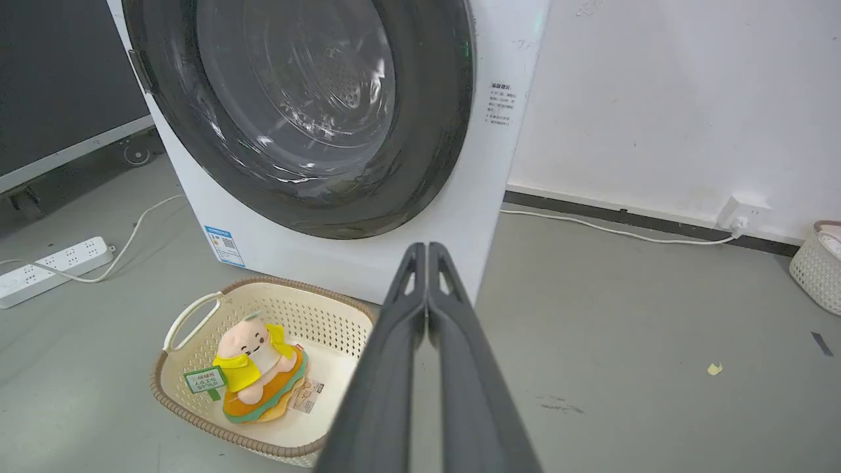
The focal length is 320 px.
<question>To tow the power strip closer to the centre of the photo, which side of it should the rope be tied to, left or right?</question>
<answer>Right.</answer>
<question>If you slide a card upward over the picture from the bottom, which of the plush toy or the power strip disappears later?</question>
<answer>The power strip.</answer>
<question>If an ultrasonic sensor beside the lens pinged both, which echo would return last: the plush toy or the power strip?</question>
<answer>The power strip.</answer>
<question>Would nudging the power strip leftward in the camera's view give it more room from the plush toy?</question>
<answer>Yes.</answer>
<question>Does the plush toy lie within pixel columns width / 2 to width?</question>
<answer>No.</answer>
